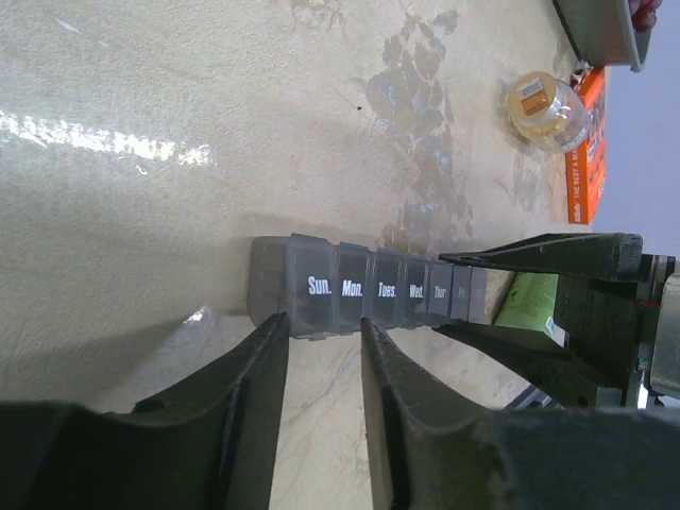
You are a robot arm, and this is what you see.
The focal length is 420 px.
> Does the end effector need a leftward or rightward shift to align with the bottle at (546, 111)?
right
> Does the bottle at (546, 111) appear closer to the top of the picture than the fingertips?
yes
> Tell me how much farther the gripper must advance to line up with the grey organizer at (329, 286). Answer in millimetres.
approximately 26 mm
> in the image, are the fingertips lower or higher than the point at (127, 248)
lower
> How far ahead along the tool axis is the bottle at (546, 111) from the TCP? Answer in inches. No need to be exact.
approximately 8 in
